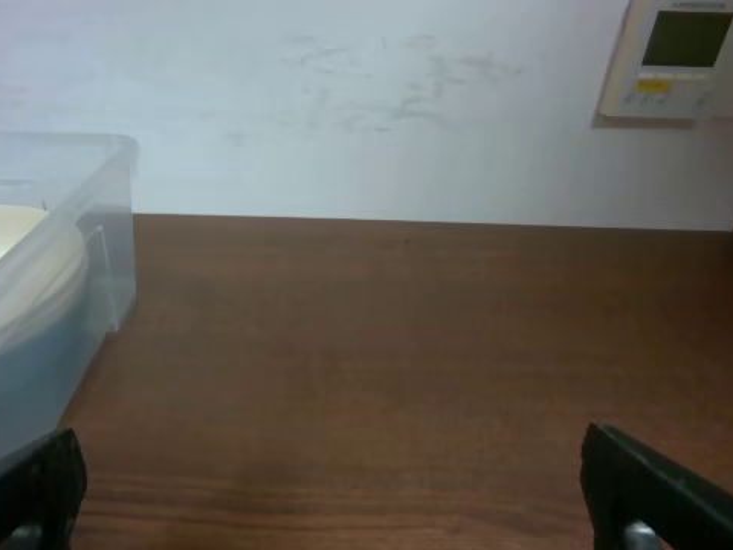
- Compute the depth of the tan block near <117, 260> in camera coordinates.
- I can't spot any tan block.
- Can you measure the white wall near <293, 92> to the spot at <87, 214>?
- approx 12.2 inches
